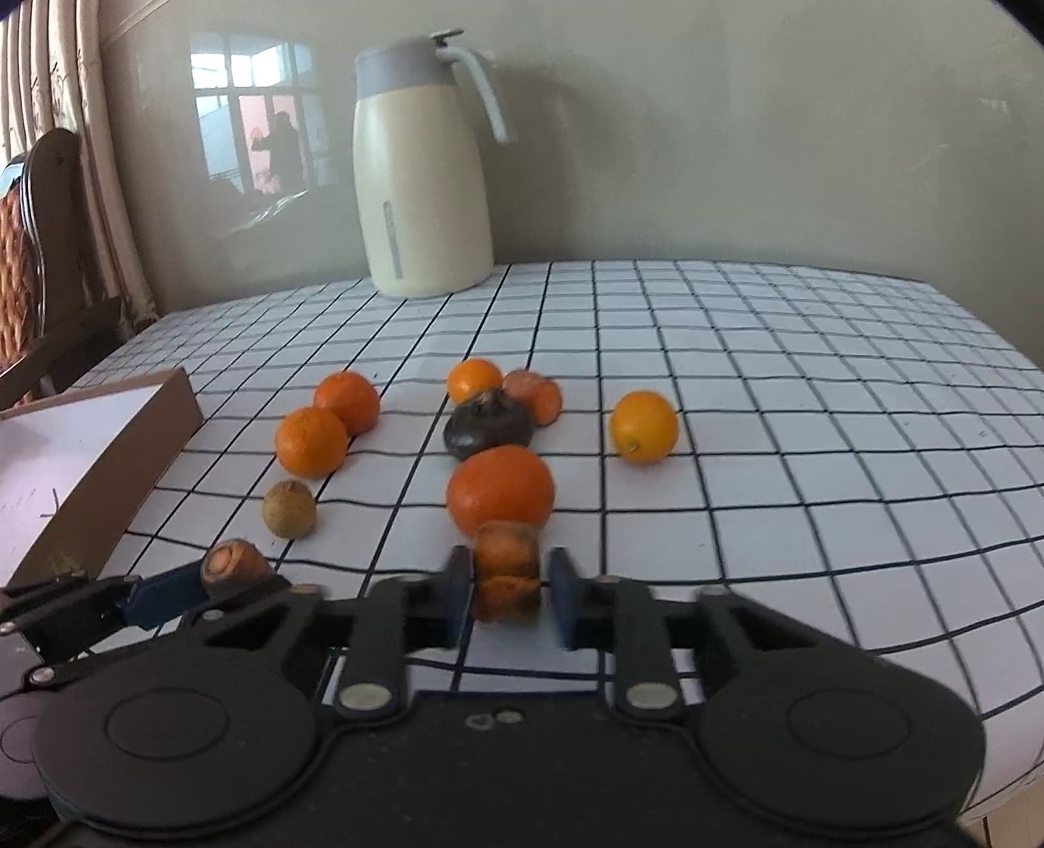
Q: Which word wrongly describes where the small round orange fruit @ (643, 422) is relative to the cream thermos jug, left or right?
[A] left
[B] right
A: [A]
Q: Suppose a radar at the camera lens pinged once. Would the echo off the cream thermos jug arrive before the echo off the small round orange fruit @ (643, 422)?
[A] yes
[B] no
A: [B]
Q: Reading this image like a line of English text, which would you reach first, the cream thermos jug or the small round orange fruit @ (643, 422)?
[A] the cream thermos jug
[B] the small round orange fruit
A: [A]
Q: Reading the image from its top edge downward, does the cream thermos jug come after the small round orange fruit @ (643, 422)?
[A] yes
[B] no
A: [B]
Q: Would a small pan to the right move the brown cardboard box @ (150, 449) closer to the edge of the picture?
[A] yes
[B] no
A: [A]
